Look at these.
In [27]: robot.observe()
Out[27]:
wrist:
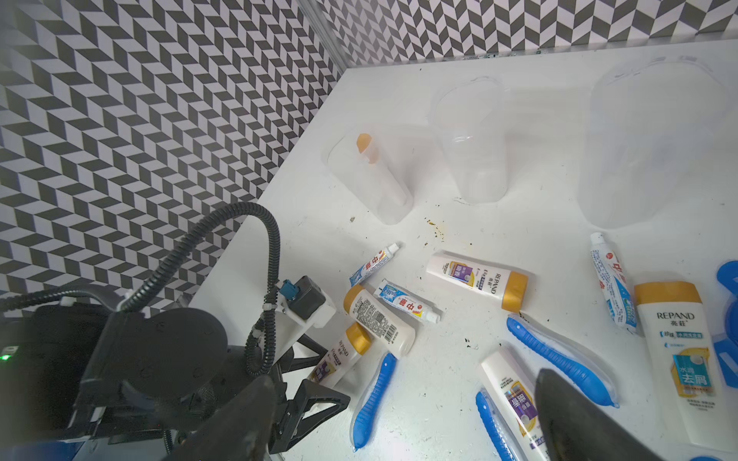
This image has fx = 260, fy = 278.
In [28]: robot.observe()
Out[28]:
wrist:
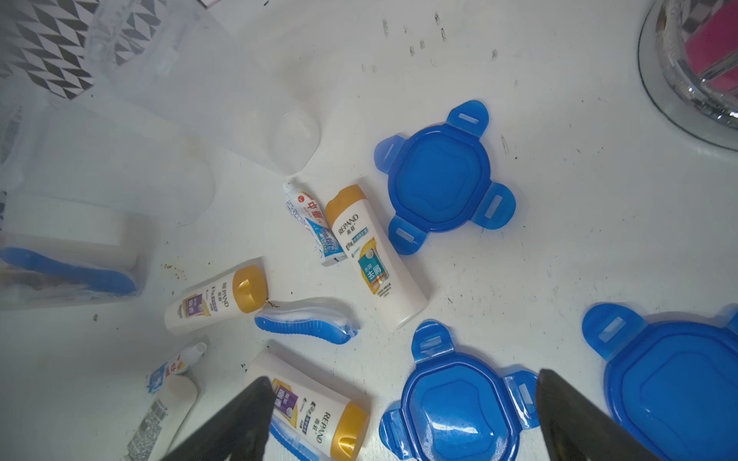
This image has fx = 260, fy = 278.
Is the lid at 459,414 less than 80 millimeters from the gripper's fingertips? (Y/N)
N

